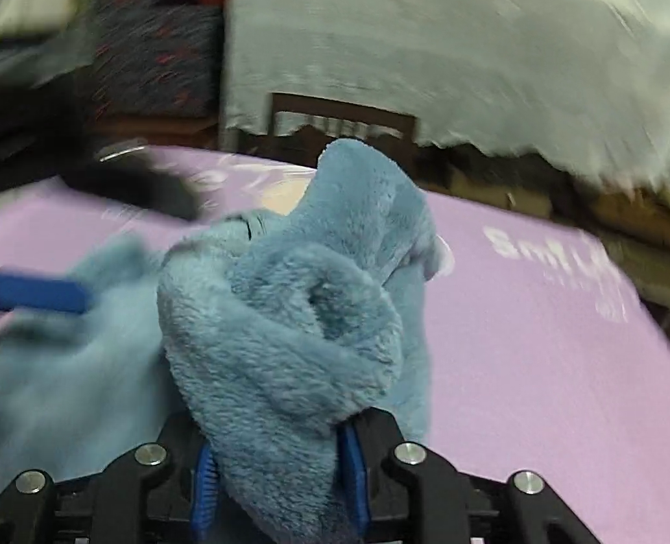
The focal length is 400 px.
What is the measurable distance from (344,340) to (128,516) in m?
0.064

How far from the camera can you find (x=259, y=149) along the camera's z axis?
1.170 meters

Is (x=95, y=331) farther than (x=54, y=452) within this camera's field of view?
Yes

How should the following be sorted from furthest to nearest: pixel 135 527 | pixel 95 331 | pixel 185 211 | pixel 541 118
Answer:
pixel 541 118 > pixel 95 331 > pixel 185 211 > pixel 135 527

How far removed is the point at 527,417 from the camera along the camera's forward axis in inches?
10.23

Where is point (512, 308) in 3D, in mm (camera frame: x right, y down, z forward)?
(190, 37, 392)

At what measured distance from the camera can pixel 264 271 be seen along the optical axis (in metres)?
0.104

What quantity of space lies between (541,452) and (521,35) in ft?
3.577

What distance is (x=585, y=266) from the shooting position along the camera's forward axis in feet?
1.704

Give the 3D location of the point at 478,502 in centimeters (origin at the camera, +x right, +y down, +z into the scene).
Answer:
(3.2, 4.7, 7.0)

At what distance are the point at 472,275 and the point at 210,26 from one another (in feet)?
3.779

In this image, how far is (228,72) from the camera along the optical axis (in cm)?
98.5

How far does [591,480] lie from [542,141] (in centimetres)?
106.7

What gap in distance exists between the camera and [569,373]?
1.027 feet

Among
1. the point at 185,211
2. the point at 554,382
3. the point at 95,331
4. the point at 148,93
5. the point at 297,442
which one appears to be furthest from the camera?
the point at 148,93

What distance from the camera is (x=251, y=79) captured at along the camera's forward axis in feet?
3.239

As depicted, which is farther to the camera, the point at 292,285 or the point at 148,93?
the point at 148,93

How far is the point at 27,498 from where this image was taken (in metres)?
0.050

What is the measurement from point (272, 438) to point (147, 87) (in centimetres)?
142.1

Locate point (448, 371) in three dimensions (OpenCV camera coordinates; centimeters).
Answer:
(8.9, 7.5, 29.0)

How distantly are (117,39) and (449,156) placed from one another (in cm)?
121.0

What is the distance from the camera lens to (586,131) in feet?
3.220

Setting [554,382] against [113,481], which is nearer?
[113,481]
